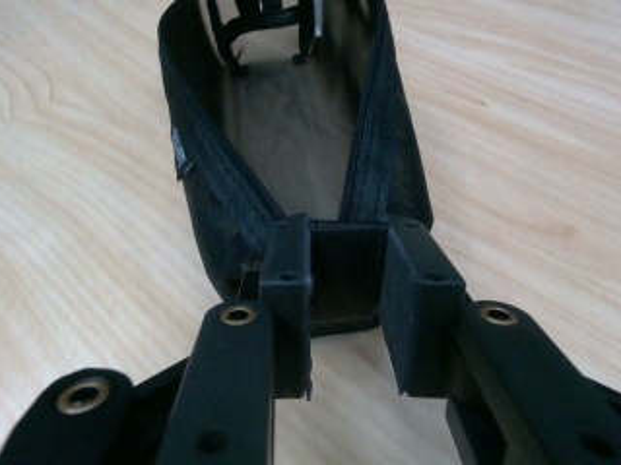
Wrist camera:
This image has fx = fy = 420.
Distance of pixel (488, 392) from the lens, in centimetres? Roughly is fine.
It's 6 cm away.
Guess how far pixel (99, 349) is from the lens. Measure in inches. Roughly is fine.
6 in.
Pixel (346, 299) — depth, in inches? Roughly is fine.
About 4 in from the camera.
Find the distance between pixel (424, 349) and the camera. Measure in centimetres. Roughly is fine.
The camera is 8 cm from pixel (424, 349).
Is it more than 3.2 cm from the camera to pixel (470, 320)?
Yes
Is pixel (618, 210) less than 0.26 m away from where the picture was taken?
Yes
